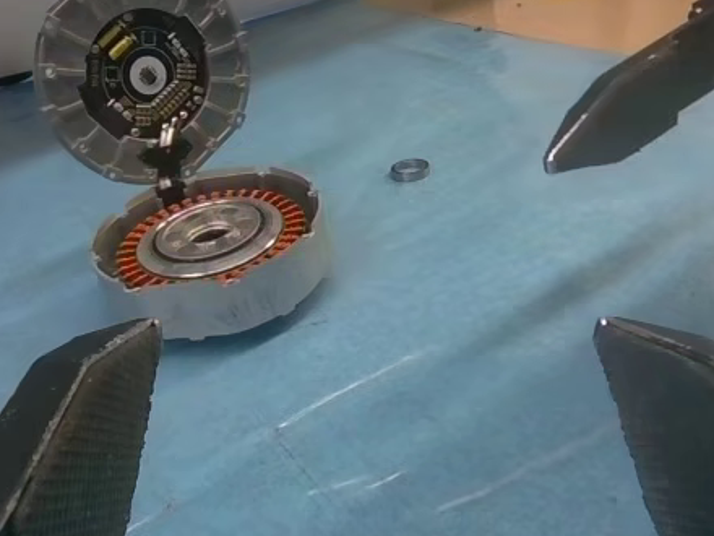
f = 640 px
the point at (114, 249) compared to the point at (437, 142), nearer	the point at (114, 249)
measured depth of the point at (365, 47)	20.3 inches
depth of the point at (163, 525)	6.7 inches
depth at the point at (96, 43)	9.3 inches
the point at (90, 296) depth value	10.6 inches
lens-to-point at (352, 86) distance	17.5 inches
